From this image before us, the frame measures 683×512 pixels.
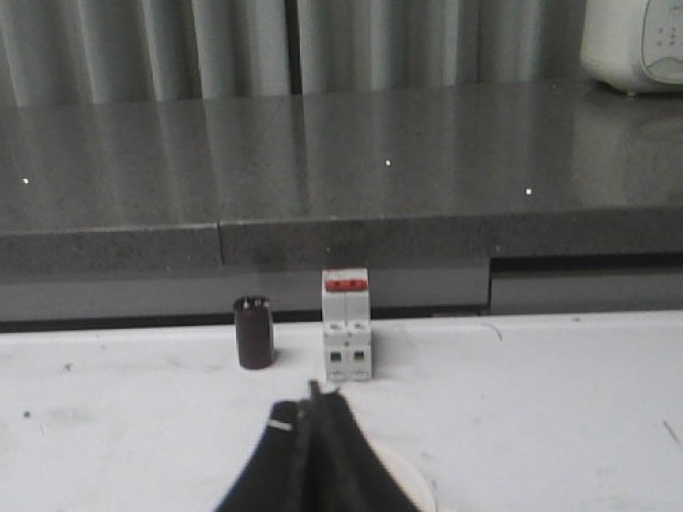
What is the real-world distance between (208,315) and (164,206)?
108 mm

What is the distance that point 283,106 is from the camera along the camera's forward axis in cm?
105.5

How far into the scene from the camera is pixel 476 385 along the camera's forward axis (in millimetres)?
507

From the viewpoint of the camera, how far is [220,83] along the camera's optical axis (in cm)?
115.9

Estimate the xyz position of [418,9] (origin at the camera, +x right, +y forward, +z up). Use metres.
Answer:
(0.126, 1.145, 0.407)

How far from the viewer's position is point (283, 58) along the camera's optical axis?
3.738 ft

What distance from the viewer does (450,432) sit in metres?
0.457

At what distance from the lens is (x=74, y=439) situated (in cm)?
46.0

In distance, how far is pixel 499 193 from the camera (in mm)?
605

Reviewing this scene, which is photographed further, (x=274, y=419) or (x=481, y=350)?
(x=481, y=350)

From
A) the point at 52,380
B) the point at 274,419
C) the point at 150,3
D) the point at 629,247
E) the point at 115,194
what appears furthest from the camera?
the point at 150,3

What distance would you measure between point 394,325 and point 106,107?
0.752 metres

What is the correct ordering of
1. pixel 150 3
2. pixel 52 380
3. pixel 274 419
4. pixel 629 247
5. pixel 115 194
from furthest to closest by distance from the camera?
pixel 150 3 > pixel 115 194 > pixel 629 247 > pixel 52 380 > pixel 274 419

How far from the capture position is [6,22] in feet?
3.646

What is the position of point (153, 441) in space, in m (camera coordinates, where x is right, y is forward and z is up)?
(-0.127, 0.456, -0.126)

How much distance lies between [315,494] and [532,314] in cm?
55.0

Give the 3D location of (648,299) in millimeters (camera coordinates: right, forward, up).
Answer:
(261, 604, -37)

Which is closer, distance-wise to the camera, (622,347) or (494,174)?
(622,347)

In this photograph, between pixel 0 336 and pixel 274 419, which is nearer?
pixel 274 419

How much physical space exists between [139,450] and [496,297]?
32.5cm

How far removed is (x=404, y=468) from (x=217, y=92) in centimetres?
89.7

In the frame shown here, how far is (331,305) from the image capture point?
0.507 m

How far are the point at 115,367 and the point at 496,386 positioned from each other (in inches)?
11.72
